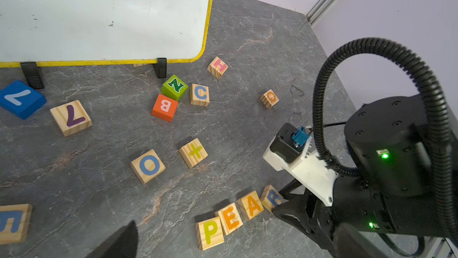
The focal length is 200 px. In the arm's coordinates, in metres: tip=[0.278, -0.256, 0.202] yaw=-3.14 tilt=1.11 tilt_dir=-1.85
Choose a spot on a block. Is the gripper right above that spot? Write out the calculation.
Block: pixel (3, 222)
Where the gripper would land: (152, 251)
Offset right in the image ≈ -0.136 m
Offset up in the image ≈ 0.020 m
Image right, in the arm's axes = (cos(yaw), sin(yaw)) = (cos(-3.14), sin(-3.14)) = (-1.000, -0.002)
Image up, in the arm's axes = (-sin(yaw), cos(yaw)) = (0.002, -1.000)
Move = offset right × image right + offset up × image up = -0.136 × (-1.000, -0.002) + 0.020 × (0.002, -1.000) = (0.136, -0.020) m
Goal = tip + move = (0.278, -0.256) + (0.136, -0.020) = (0.414, -0.276) m
Distance to move = √(0.136² + (-0.020)²) = 0.137 m
Lined up (within 0.02 m)? 0.137 ≥ 0.02, so no
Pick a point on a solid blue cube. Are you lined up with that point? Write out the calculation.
Solid blue cube: pixel (17, 97)
Where the gripper would land: (152, 251)
Offset right in the image ≈ -0.174 m
Offset up in the image ≈ 0.134 m
Image right, in the arm's axes = (cos(yaw), sin(yaw)) = (cos(-3.14), sin(-3.14)) = (-1.000, -0.002)
Image up, in the arm's axes = (-sin(yaw), cos(yaw)) = (0.002, -1.000)
Move = offset right × image right + offset up × image up = -0.174 × (-1.000, -0.002) + 0.134 × (0.002, -1.000) = (0.174, -0.134) m
Goal = tip + move = (0.278, -0.256) + (0.174, -0.134) = (0.452, -0.390) m
Distance to move = √(0.174² + (-0.134)²) = 0.220 m
Lined up (within 0.02 m)? 0.220 ≥ 0.02, so no
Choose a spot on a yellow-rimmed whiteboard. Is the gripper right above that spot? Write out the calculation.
Yellow-rimmed whiteboard: pixel (58, 4)
Where the gripper would land: (152, 251)
Offset right in the image ≈ -0.159 m
Offset up in the image ≈ 0.214 m
Image right, in the arm's axes = (cos(yaw), sin(yaw)) = (cos(-3.14), sin(-3.14)) = (-1.000, -0.002)
Image up, in the arm's axes = (-sin(yaw), cos(yaw)) = (0.002, -1.000)
Move = offset right × image right + offset up × image up = -0.159 × (-1.000, -0.002) + 0.214 × (0.002, -1.000) = (0.159, -0.214) m
Goal = tip + move = (0.278, -0.256) + (0.159, -0.214) = (0.437, -0.470) m
Distance to move = √(0.159² + (-0.214)²) = 0.267 m
Lined up (within 0.02 m)? 0.267 ≥ 0.02, so no
